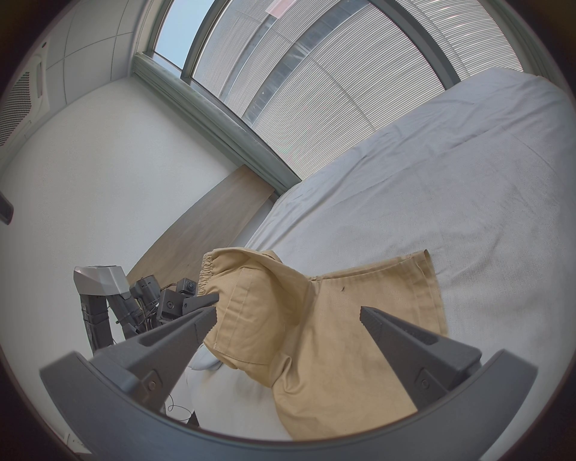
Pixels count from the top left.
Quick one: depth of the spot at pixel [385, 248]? approx. 24.8 centimetres
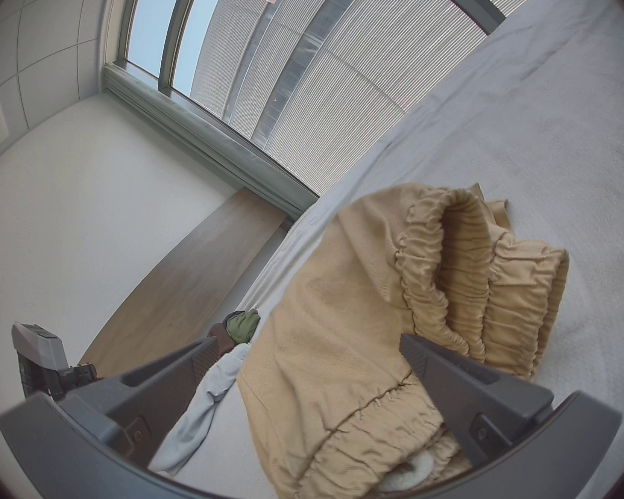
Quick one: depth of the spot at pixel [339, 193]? approx. 71.0 centimetres
